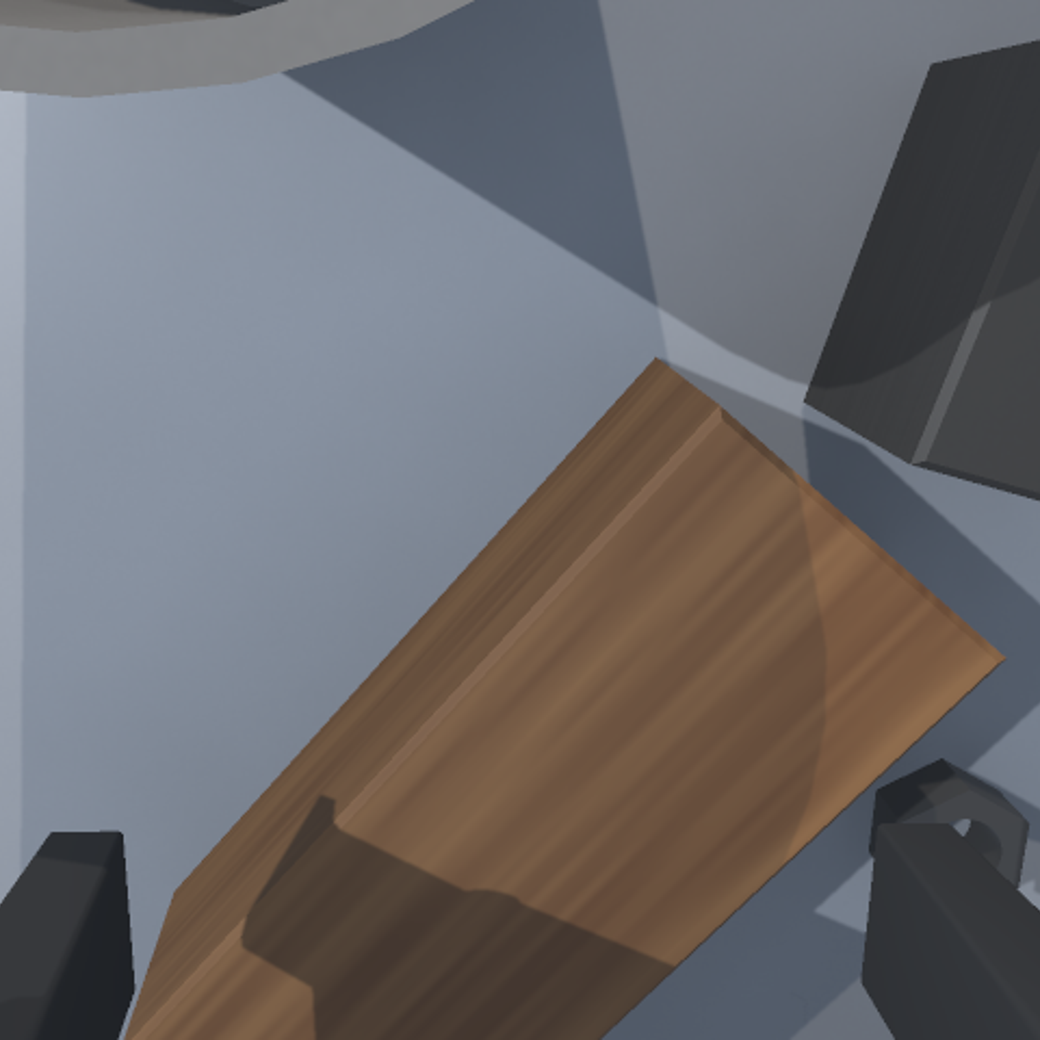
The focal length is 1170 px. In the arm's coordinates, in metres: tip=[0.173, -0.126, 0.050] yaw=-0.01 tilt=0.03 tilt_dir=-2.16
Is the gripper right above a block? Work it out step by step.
Block: pixel (570, 755)
Spot straight below the gripper: (488, 808)
Offset right in the picture: about 0.010 m
Offset up in the picture: about 0.007 m
Picture right, in the arm's axes = (cos(yaw), sin(yaw)) = (cos(-0.01), sin(-0.01)) = (1.000, -0.010)
Picture up, in the arm's axes = (-sin(yaw), cos(yaw)) = (0.010, 1.000)
Move = offset right * picture right + offset up * picture up = 0.010 * (1.000, -0.010) + 0.007 * (0.010, 1.000) = (0.010, 0.007) m
Goal = tip + move = (0.173, -0.126) + (0.010, 0.007) = (0.183, -0.119) m
Distance to move = sqrt(0.010^2 + 0.007^2) = 0.012 m
Lined up (within 0.02 m)? 0.012 < 0.02, so yes
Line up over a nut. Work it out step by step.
Nut: pixel (954, 800)
Spot straight below the gripper: (488, 808)
Offset right in the picture: about 0.071 m
Offset up in the picture: about -0.015 m
Picture right, in the arm's axes = (cos(yaw), sin(yaw)) = (cos(-0.01), sin(-0.01)) = (1.000, -0.010)
Picture up, in the arm's axes = (-sin(yaw), cos(yaw)) = (0.010, 1.000)
Move = offset right * picture right + offset up * picture up = 0.071 * (1.000, -0.010) + (-0.015) * (0.010, 1.000) = (0.071, -0.016) m
Goal = tip + move = (0.173, -0.126) + (0.071, -0.016) = (0.244, -0.142) m
Distance to move = sqrt(0.071^2 + (-0.016)^2) = 0.073 m
Lined up before the move (within 0.02 m)? 0.073 >= 0.02, so no
